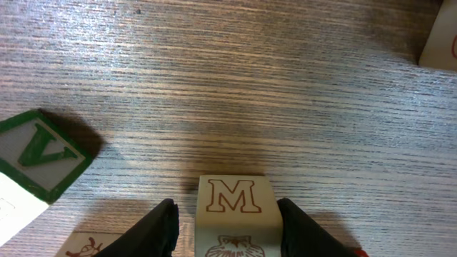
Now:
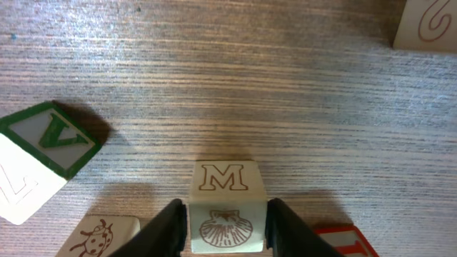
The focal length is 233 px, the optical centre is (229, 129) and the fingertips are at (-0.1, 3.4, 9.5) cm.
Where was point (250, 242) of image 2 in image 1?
out of view
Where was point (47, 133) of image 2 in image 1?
[29, 147]
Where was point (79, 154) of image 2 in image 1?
[66, 171]
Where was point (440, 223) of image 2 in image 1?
[453, 249]
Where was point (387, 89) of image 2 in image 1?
[408, 109]
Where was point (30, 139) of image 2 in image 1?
[7, 156]
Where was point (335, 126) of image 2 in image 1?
[349, 146]
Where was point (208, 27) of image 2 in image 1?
[216, 34]
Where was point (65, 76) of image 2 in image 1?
[53, 83]
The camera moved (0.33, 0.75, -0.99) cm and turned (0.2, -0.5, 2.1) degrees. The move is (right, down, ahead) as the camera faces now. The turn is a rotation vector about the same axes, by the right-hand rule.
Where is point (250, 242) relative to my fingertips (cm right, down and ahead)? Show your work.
Match in image 1: out of view, so can't triangulate
Depth by eye ≈ 9.6 cm
Right of the camera = (x − centre x) × depth / focal length = (250 − 229) × 9.6 / 233 = 0.9 cm
Down from the camera = (y − centre y) × depth / focal length = (242 − 129) × 9.6 / 233 = 4.7 cm
From the fingertips = (right, down, depth) − fingertips = (0.9, 4.7, 9.6) − (-0.1, 3.4, 9.5) = (1.0, 1.3, 0.1) cm
Would closing now pinch that exact spot? maybe
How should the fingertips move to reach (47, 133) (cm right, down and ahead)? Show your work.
Match in image 1: (29, 147)
Lens distortion: small
Corrected for the turn = (29, 147) rotated by (-0.2, 0.5, -2.1) degrees = (33, 155)
Shift in y = 155 − 133 = 22 px
Pixels from centre = 155 − 129 = 26 px
Depth = (focal length × move down − pixels from centre × move ahead) / shift = (233 × 0.75 − 26 × (-0.99)) / 22 = (174.75 − (-25.74)) / 22 = 200.49 / 22 = 9.1 cm
Right of the camera ≈ -7.3 cm
Down from the camera ≈ 0.2 cm
From the fingertips = (right, down, depth) − fingertips = (-7.3, 0.2, 9.1) − (-0.1, 3.4, 9.5) = (-7.2, -3.2, -0.4) cm
Would closing now pinch that exact spot? no
